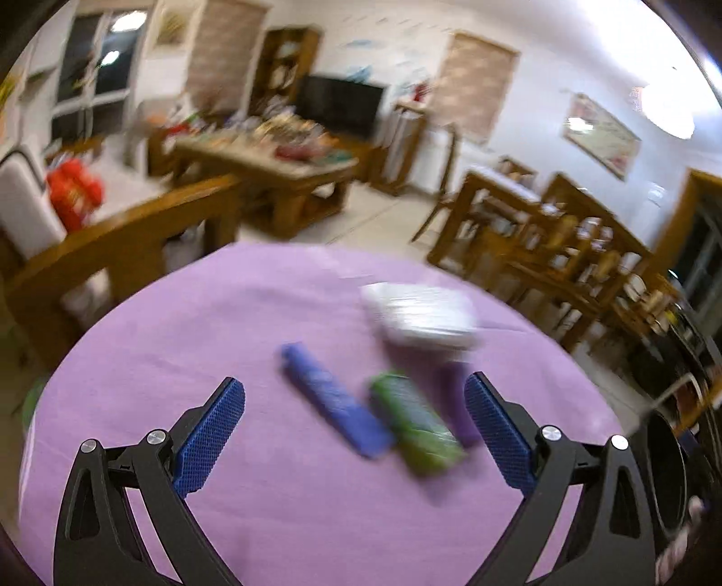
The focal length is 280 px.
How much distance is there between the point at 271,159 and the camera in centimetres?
154.7

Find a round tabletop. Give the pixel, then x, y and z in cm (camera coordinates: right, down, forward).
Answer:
(136, 352), at (-16.0, 3.6, 15.6)

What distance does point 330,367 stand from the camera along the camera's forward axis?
0.207 m

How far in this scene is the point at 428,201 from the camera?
3.225 metres

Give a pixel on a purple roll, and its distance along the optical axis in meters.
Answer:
[456, 401], 0.208 meters

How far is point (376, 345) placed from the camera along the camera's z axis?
23.7 cm

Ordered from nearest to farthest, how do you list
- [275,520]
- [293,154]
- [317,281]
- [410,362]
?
[275,520]
[410,362]
[317,281]
[293,154]

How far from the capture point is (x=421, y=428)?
172 millimetres

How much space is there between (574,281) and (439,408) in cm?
184.7

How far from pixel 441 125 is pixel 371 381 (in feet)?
11.534

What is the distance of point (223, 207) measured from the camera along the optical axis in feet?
2.807

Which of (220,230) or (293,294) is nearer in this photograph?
(293,294)

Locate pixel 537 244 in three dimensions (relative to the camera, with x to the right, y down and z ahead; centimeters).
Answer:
(101.2, -32.5, 128.7)

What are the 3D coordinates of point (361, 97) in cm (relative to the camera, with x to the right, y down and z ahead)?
(7.7, -240.8, 261.9)

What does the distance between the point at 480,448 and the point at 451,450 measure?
3.9cm

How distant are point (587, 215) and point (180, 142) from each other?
2.809 meters

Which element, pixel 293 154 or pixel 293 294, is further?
pixel 293 154

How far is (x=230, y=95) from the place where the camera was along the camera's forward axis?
2814mm

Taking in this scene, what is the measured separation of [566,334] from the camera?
1700 mm
